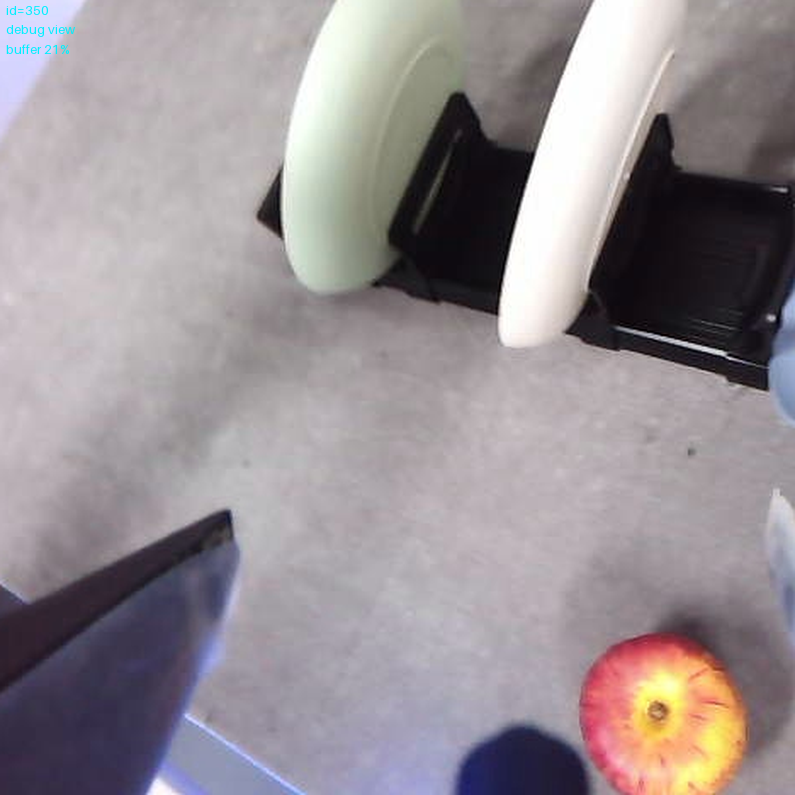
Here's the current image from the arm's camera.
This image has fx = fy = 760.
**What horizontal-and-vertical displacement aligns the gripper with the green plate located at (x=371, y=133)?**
73 mm to the left and 50 mm up

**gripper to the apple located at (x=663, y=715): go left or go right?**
right

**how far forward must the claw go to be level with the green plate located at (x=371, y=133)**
approx. 312 mm

